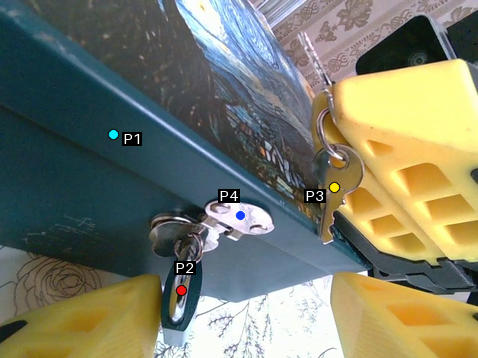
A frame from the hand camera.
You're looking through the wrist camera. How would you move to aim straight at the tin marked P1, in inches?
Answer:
Left 1.0 in, up 2.2 in
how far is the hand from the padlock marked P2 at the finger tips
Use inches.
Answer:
About 0.9 in
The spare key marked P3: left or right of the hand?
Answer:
Right
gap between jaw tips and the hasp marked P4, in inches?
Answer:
About 1.2 in
